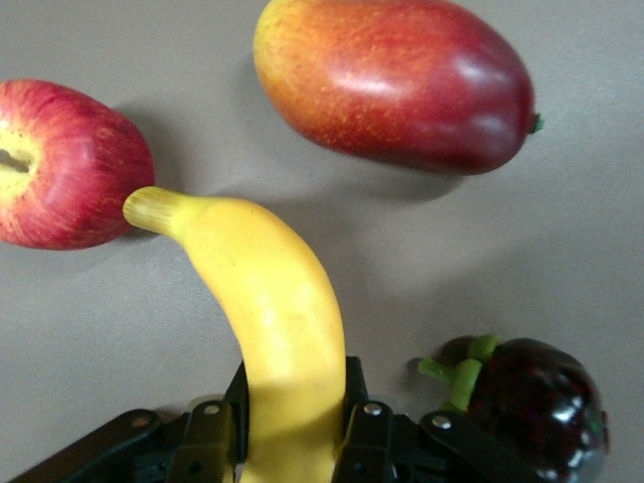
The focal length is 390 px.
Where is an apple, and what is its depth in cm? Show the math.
Pixel: (60, 167)
Opposite edges: (77, 91), (77, 249)
Span in the image = 249 - 91 = 158 px
Physical span ≈ 6.4 cm
Depth = focal length * physical span / span in the image = 390 * 6.4 / 158 = 15.8 cm
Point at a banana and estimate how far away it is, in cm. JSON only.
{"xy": [272, 302], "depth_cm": 12.8}
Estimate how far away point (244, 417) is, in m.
0.13
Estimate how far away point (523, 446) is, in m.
0.15
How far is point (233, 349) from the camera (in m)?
0.21
